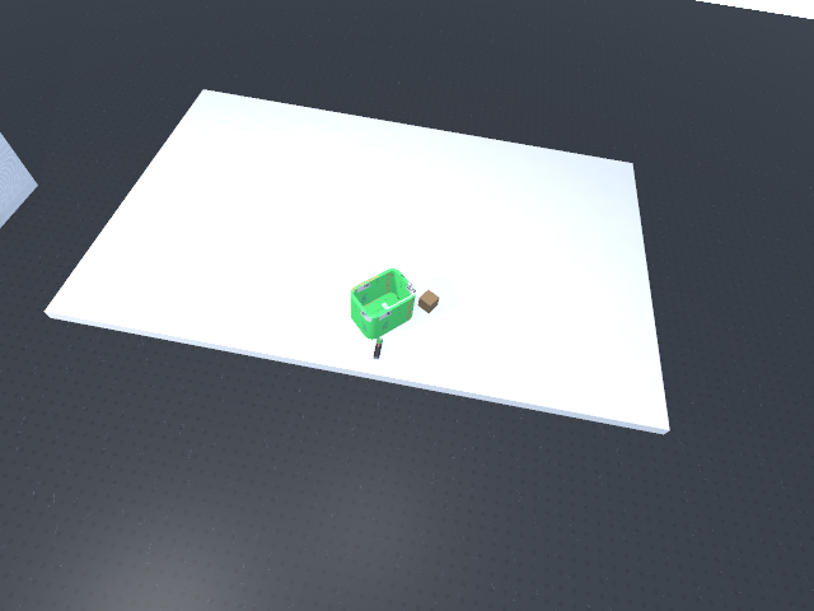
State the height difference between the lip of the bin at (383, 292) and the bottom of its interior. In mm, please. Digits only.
85
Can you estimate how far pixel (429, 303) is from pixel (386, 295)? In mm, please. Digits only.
112
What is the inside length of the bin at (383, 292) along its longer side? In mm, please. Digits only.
118
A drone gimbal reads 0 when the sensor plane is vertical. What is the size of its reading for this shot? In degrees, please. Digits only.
56
